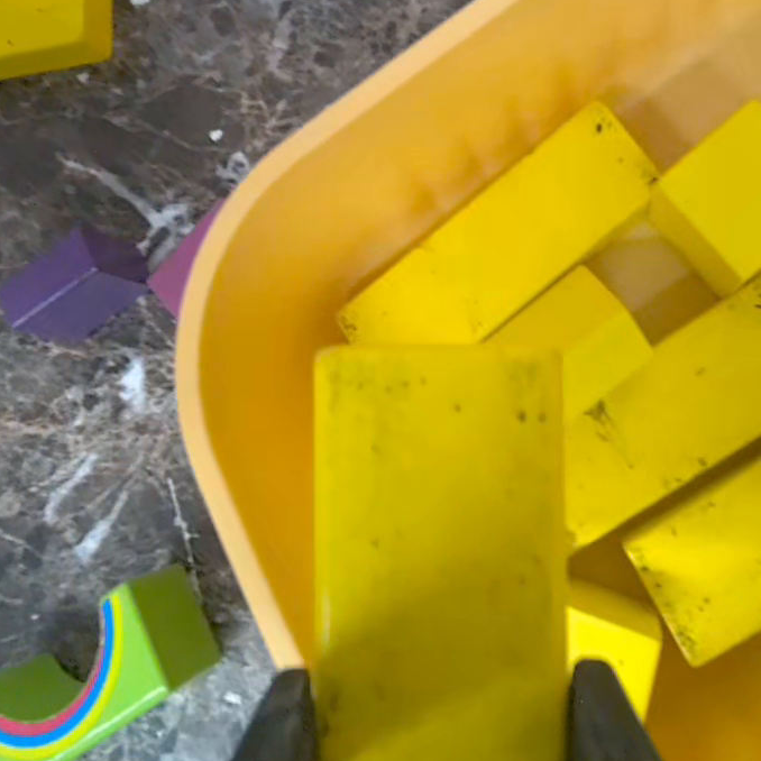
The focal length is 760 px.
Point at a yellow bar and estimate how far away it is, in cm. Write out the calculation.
Location: (436, 424)
Edge pixels: (316, 651), (565, 650)
Size in the image = √((565 - 316)² + (651 - 650)²) = 249 px
Physical size ≈ 2.8 cm
Distance = focal length × physical size / size in the image = 760 × 2.8 / 249 = 8.5 cm
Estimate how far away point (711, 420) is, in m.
0.18
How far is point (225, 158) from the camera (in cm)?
24.1
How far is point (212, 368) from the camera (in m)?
0.16
